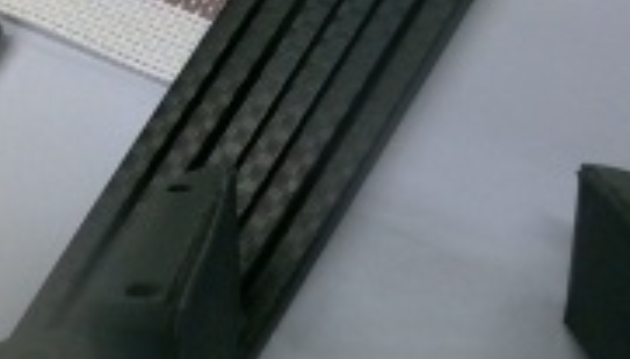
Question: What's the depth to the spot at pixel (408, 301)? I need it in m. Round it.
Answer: Roughly 0.11m from the viewpoint.

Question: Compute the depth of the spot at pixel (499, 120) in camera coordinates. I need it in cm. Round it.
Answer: 12cm or so.

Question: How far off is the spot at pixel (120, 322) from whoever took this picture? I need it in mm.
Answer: Close to 68mm.

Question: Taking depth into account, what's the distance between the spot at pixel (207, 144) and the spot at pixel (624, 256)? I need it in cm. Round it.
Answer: It comes to 7cm.

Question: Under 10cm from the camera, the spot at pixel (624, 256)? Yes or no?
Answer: Yes

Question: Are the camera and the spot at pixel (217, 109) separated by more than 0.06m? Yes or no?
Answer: Yes

